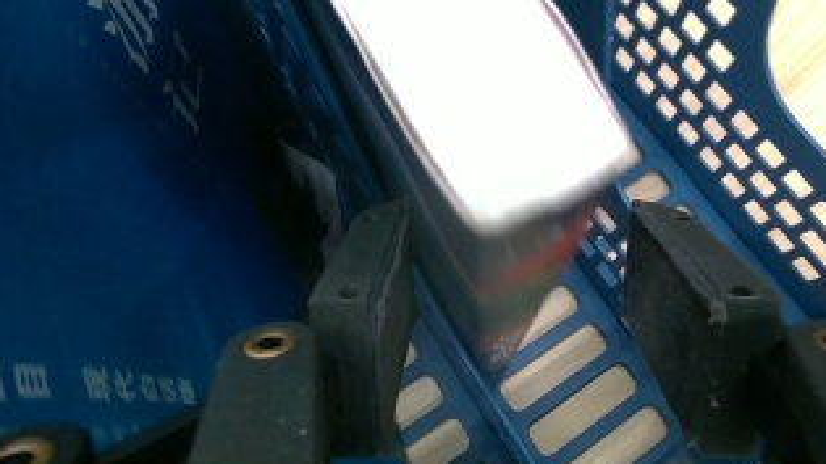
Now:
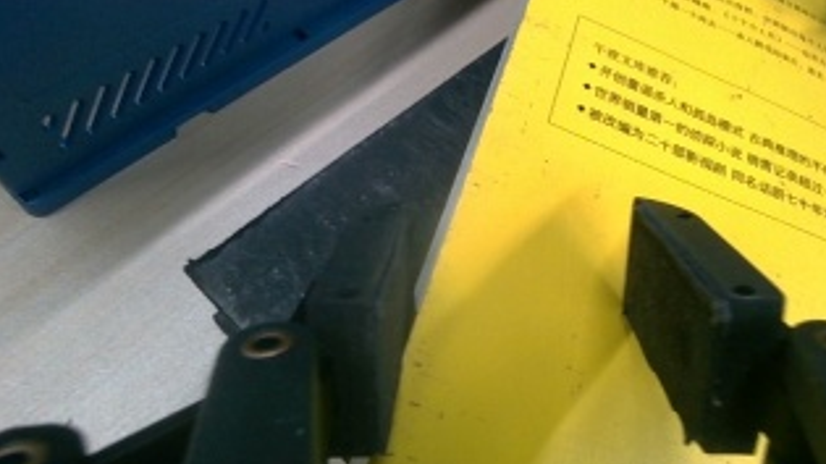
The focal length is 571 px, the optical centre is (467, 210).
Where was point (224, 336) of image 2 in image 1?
out of view
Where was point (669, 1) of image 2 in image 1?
out of view
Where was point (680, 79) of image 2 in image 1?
out of view
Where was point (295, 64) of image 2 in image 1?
out of view
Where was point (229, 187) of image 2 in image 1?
out of view
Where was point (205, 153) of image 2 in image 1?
out of view
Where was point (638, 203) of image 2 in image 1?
moved
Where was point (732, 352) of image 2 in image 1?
on the gripper
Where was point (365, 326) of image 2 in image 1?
on the gripper
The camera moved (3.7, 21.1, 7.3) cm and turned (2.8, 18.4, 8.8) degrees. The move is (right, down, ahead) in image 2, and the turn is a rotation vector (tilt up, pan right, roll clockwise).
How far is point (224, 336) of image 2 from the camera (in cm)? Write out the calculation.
Match in image 1: out of view, so can't triangulate
Depth by eye ≈ 13.9 cm
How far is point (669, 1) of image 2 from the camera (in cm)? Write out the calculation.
Match in image 1: out of view, so can't triangulate
Depth by eye ≈ 14.6 cm
